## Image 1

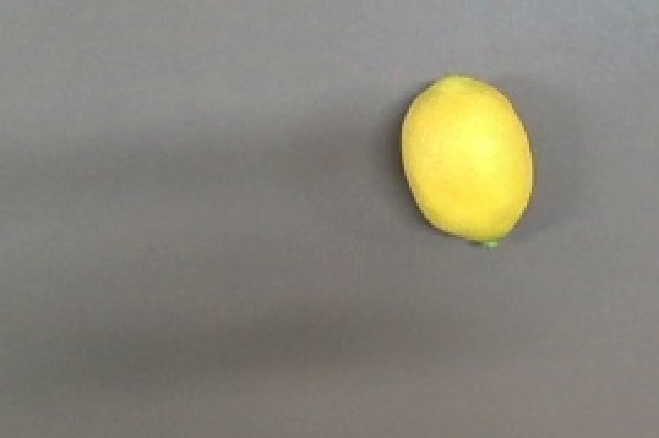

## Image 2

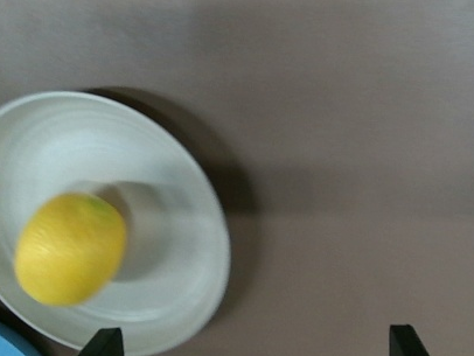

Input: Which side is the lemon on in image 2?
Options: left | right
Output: left
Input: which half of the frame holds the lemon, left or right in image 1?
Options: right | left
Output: right
